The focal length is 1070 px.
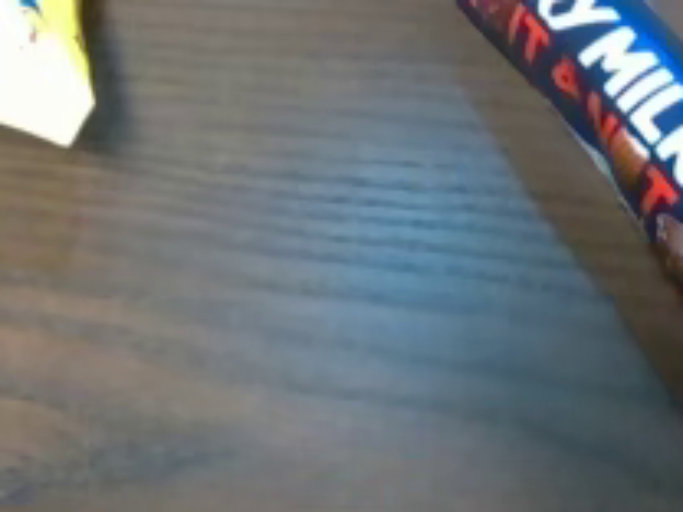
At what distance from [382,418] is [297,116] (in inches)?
2.72

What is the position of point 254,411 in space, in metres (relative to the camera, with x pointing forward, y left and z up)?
(0.194, 0.016, -0.028)

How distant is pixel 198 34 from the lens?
24.0 centimetres

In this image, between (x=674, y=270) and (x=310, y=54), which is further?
(x=310, y=54)

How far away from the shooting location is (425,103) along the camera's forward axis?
0.234 metres

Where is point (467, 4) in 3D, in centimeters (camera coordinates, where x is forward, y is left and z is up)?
(23.7, -2.4, 5.1)

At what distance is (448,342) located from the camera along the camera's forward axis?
0.205 meters

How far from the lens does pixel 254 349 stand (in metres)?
0.201

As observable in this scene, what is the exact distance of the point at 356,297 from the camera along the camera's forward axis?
0.684 feet

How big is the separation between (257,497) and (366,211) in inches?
2.48

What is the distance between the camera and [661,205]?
0.201m

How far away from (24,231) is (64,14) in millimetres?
44

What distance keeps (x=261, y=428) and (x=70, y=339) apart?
40 millimetres

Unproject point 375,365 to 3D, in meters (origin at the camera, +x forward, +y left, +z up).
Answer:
(0.201, -0.005, -0.020)

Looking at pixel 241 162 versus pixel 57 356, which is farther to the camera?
pixel 241 162

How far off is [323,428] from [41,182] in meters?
0.078

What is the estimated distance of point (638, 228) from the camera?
221mm

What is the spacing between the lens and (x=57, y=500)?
182 mm

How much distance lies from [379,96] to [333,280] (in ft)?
0.150

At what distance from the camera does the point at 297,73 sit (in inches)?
9.29
